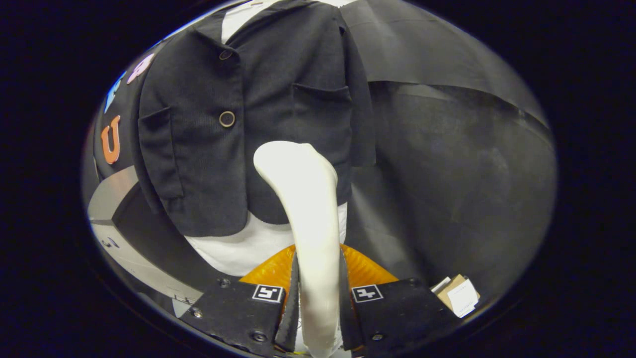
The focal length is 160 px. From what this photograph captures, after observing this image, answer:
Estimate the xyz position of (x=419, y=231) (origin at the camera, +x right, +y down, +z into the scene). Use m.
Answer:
(0.359, 0.213, 0.489)

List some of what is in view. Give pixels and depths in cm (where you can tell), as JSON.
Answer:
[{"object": "small cardboard tag", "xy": [459, 296]}, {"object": "white steamer", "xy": [310, 214]}, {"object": "white shirt", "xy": [249, 243]}, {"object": "dark jacket", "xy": [249, 114], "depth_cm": 17.3}]

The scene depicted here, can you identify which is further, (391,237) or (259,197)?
(391,237)

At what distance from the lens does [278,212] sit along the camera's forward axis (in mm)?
239

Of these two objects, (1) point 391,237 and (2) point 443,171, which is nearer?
(2) point 443,171

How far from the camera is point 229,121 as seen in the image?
0.163 m

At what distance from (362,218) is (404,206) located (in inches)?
10.51

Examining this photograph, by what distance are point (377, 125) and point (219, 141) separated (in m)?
0.494

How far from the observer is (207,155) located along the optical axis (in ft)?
0.559

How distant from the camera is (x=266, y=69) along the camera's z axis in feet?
0.506

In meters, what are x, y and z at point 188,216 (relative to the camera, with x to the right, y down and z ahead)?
(-0.217, 0.064, 0.183)

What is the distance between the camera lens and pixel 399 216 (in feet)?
1.835

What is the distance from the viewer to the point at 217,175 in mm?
186

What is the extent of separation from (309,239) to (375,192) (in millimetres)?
573

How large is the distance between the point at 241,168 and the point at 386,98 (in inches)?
19.00

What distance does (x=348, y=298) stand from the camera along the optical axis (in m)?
0.061

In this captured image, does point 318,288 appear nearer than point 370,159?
Yes

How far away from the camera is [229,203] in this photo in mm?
208
